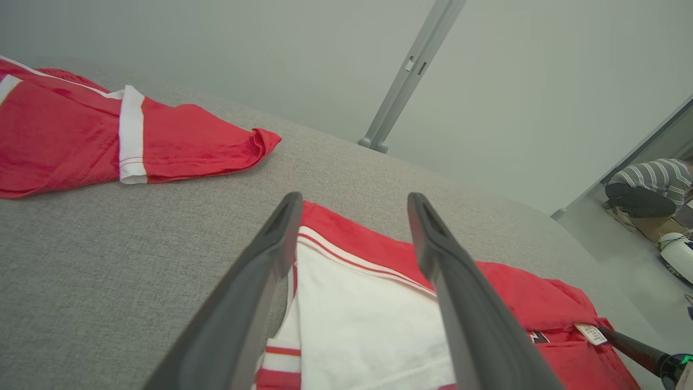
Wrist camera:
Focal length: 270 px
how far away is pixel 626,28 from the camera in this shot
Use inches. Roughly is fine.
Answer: approx. 27 inches
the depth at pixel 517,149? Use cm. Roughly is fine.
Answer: approx. 90 centimeters
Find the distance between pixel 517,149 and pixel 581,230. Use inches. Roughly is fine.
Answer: approx. 68 inches
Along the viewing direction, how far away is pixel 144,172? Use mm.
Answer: approx. 207 millimeters
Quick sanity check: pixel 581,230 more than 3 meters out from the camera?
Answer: no
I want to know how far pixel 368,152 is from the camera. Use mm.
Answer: approx. 436 millimeters
